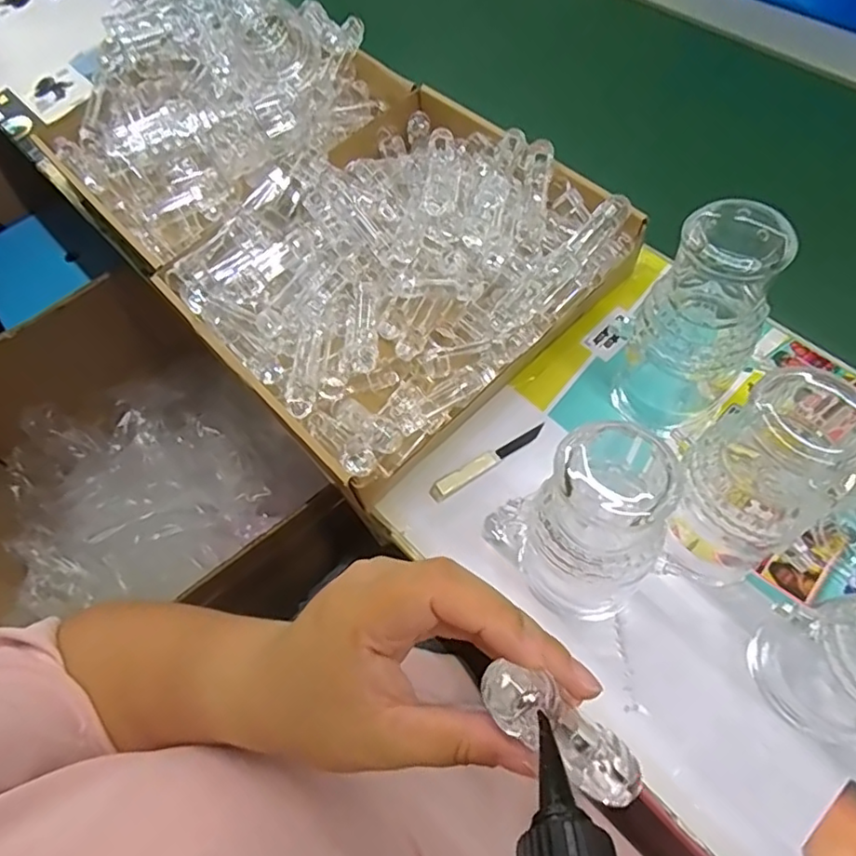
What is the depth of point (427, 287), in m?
0.47
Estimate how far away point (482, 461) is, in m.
0.45
